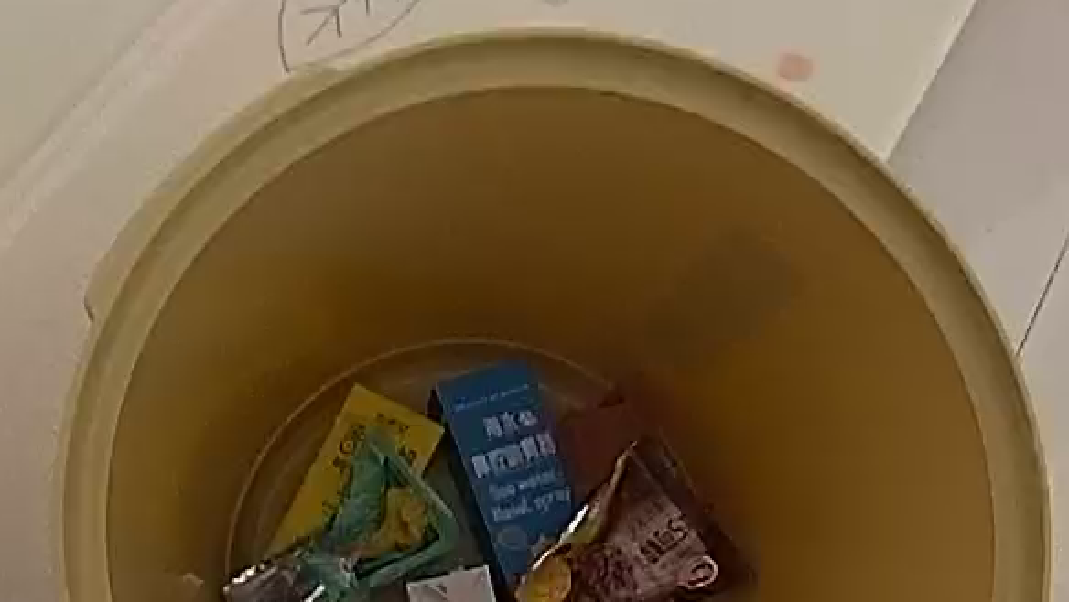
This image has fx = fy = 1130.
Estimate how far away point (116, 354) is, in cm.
29.2
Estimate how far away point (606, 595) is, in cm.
49.7
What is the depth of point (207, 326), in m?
0.352
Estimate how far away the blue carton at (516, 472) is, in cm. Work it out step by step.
Physical size ≈ 8.8 cm
Edge pixels: (479, 368), (543, 547)
Size in pixels = sqrt((543 - 479)^2 + (547 - 368)^2) = 190 px
Depth = focal length * physical size / size in pixels = 1130 * 8.8 / 190 = 52.3 cm
